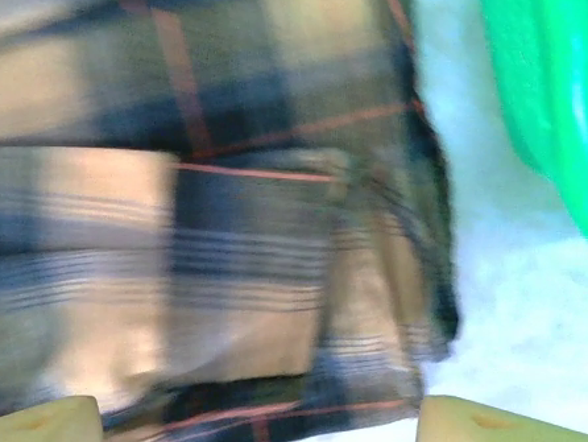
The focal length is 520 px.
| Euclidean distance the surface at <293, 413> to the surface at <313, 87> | 13.0 cm |
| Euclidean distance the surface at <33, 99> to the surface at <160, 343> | 10.5 cm |
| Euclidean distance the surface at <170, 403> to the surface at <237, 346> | 3.5 cm |
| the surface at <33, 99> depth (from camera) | 19.1 cm |
